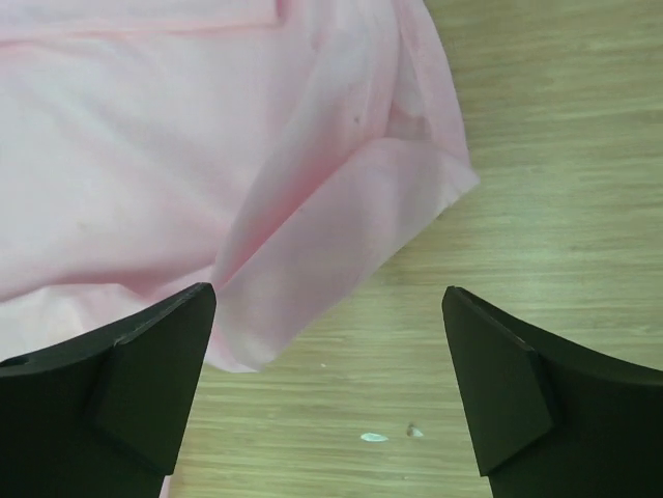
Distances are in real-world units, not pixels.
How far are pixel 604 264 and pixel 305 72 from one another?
208mm

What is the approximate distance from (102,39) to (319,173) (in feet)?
0.556

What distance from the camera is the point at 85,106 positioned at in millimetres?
269

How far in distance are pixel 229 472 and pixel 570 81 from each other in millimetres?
343

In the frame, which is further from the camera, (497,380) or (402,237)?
(402,237)

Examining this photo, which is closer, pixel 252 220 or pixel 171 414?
pixel 171 414

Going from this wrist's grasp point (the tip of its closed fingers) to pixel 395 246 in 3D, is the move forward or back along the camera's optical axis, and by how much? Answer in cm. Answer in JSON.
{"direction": "forward", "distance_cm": 8.4}

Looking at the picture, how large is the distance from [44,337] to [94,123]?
163mm

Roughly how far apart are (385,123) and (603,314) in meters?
0.171

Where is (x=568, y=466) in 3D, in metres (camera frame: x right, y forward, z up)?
(0.043, 0.074, -0.040)

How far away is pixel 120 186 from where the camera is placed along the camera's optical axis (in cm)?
27.5

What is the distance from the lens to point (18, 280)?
30.4 cm

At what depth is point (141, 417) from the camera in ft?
0.318

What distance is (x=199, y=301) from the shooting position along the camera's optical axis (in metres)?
0.138

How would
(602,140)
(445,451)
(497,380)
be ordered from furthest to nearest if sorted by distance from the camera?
1. (445,451)
2. (602,140)
3. (497,380)

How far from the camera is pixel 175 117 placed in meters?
0.259

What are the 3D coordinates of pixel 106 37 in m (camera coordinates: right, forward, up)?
(-0.146, 0.258, 0.135)

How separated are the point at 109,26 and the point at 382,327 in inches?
10.24

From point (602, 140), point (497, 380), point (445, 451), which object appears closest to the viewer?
point (497, 380)

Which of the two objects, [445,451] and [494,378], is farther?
[445,451]

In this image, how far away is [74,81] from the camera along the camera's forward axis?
26.7cm

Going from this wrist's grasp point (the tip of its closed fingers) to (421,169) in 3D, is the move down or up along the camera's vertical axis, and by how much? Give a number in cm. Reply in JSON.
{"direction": "up", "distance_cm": 6.1}

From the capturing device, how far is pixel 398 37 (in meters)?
0.227

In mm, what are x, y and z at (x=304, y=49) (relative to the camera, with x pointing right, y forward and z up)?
(-17, 239, 118)

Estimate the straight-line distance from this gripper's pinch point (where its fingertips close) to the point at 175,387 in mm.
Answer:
58

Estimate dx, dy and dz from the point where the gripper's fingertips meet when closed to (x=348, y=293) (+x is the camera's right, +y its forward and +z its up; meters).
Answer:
(0.012, 0.092, -0.008)

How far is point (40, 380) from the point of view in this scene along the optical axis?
0.211 ft
